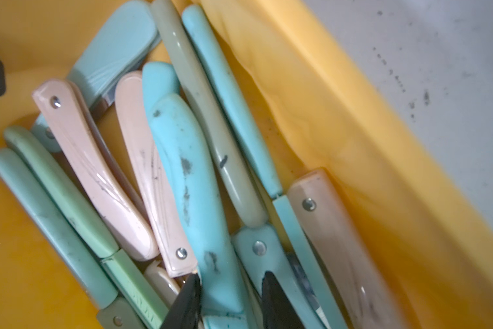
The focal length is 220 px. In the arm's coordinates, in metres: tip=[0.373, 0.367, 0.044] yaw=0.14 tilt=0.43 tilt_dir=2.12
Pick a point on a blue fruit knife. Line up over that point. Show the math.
Blue fruit knife: at (185, 180)
Where the gripper would land: (229, 287)
Gap right in the picture ≈ -0.016 m
Gap up in the picture ≈ 0.045 m
Picture right, in the arm's axes = (cos(yaw), sin(yaw)) = (cos(0.14), sin(0.14)) = (0.990, 0.140)
Picture up, in the arm's axes = (-sin(yaw), cos(yaw)) = (-0.140, 0.990)
Move = gap right * picture right + gap up * picture up = -0.016 * (0.990, 0.140) + 0.045 * (-0.140, 0.990) = (-0.022, 0.042) m
New position = tip + move = (0.373, 0.367) + (-0.022, 0.042) = (0.351, 0.409) m
Length of the move = sqrt((-0.022)^2 + 0.042^2) = 0.047 m
Lined up to begin with (within 0.02 m)? 0.047 >= 0.02, so no
